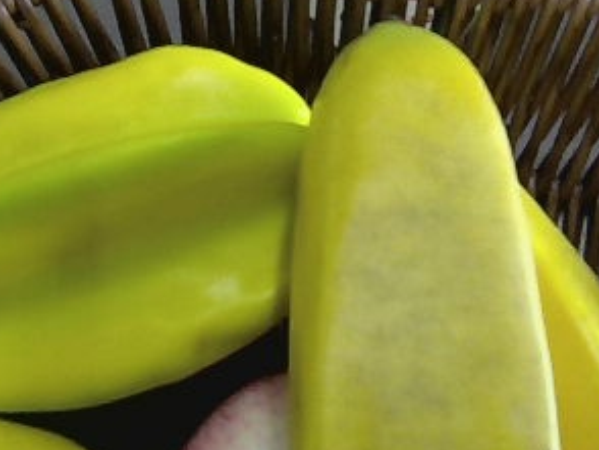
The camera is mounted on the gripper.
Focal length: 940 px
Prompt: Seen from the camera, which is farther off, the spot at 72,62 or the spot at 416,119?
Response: the spot at 72,62

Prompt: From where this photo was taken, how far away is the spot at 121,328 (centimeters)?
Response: 17.9cm

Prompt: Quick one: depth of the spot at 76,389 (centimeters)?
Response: 18.0cm

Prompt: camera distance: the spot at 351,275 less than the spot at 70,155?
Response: yes

